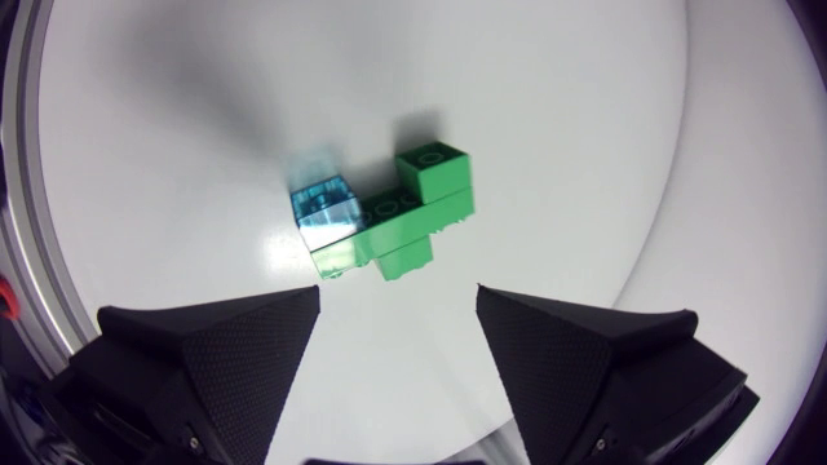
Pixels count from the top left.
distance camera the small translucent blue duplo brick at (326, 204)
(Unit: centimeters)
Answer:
The depth is 14 centimeters.
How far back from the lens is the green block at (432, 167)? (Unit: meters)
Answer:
Around 0.15 meters.
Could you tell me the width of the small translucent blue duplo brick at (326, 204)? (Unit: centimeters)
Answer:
3 centimeters
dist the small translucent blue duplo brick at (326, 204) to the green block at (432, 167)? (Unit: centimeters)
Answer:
Around 6 centimeters, point to point.
